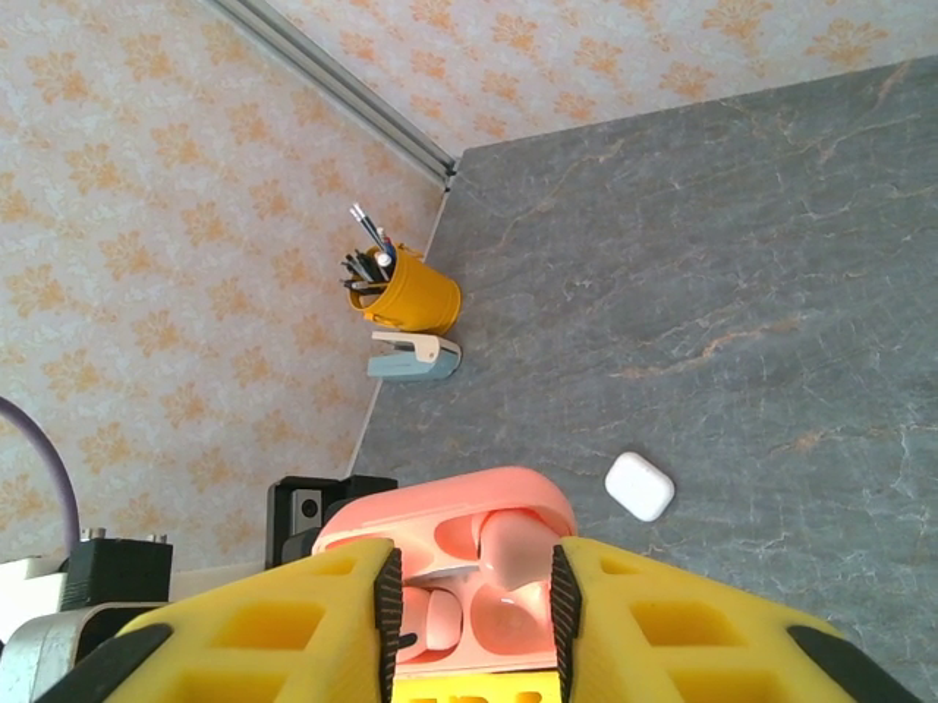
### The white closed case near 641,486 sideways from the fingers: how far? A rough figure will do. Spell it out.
right by one hundred forty-three millimetres

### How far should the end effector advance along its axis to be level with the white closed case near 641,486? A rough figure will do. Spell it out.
three hundred twenty-three millimetres

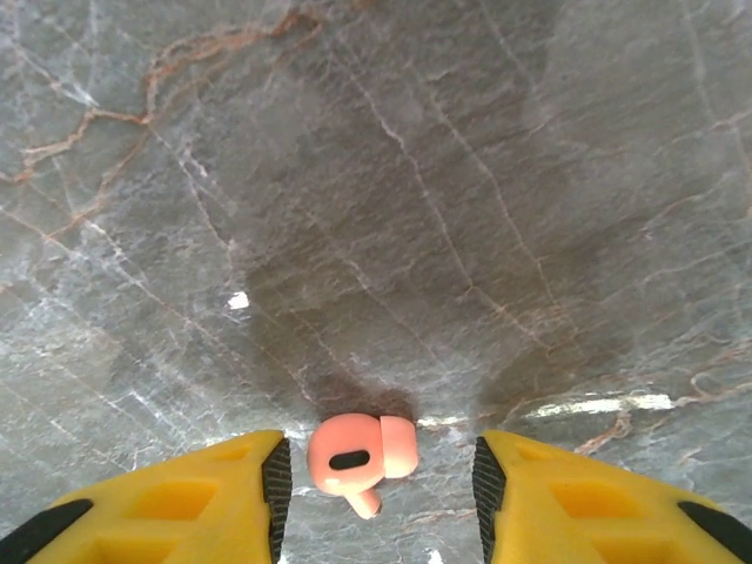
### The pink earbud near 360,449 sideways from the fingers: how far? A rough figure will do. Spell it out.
left by four millimetres

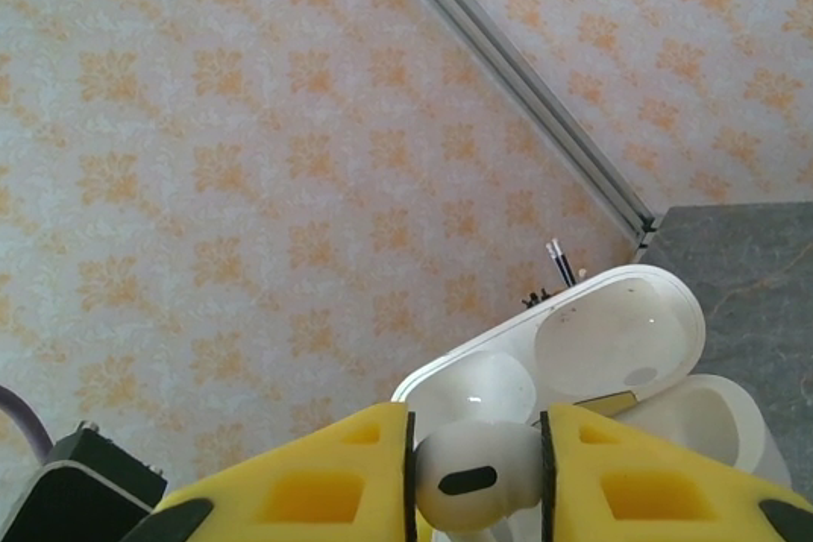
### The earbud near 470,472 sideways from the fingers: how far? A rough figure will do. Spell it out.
left by two millimetres

